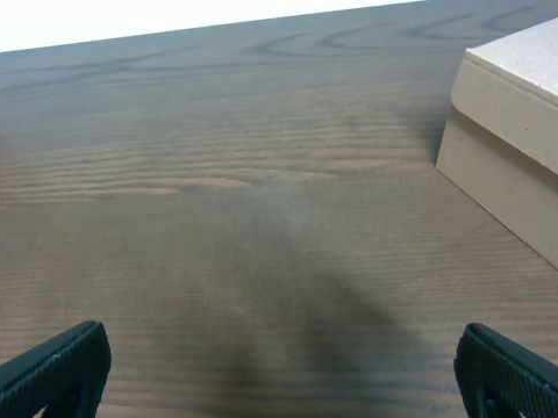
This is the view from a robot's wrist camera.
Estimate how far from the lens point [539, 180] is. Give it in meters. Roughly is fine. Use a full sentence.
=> From the lens, point [539, 180] is about 0.22 meters away.
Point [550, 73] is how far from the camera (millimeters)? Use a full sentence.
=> Along the camera's viewing axis, point [550, 73] is 201 millimeters out.
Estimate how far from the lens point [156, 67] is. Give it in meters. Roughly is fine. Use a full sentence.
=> The depth of point [156, 67] is 0.48 meters.
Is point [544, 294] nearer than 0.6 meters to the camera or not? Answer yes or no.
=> yes
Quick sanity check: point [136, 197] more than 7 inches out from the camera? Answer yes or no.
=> yes
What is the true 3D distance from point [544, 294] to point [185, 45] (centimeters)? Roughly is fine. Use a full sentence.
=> The Euclidean distance from point [544, 294] to point [185, 45] measures 50 centimeters.
